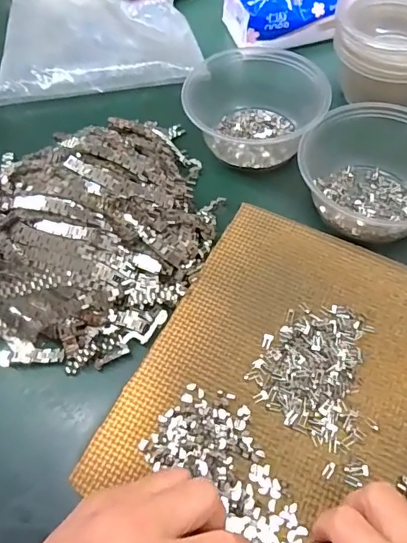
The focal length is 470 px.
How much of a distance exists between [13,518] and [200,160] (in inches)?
13.03

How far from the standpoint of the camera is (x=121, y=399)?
34.0 centimetres

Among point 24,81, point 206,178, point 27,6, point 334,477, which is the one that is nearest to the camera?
point 334,477

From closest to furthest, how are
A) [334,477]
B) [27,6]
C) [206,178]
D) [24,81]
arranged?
[334,477] < [206,178] < [24,81] < [27,6]

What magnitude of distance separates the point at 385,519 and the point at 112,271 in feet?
0.797

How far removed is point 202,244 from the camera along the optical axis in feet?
1.324

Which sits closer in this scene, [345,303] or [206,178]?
[345,303]

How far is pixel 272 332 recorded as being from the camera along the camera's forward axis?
362mm

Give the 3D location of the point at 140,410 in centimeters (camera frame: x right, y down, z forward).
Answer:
(-4.4, 9.8, 33.6)

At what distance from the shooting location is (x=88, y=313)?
36.3 centimetres

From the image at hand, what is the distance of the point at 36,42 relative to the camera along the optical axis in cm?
55.0

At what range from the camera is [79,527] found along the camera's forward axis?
0.803ft

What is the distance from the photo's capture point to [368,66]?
44.2 cm

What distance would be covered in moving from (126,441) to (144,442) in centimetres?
1.3

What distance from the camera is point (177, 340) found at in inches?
14.29

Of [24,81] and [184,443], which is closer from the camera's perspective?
[184,443]

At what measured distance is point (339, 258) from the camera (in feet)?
1.289

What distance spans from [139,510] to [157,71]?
445 mm

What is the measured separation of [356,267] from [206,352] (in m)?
0.145

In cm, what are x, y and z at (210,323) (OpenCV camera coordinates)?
(0.6, 4.1, 37.0)

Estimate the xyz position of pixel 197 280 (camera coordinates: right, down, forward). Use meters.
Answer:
(-0.005, 0.007, 0.389)

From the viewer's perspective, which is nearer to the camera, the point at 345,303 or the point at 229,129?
the point at 345,303

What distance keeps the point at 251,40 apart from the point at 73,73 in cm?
20.6
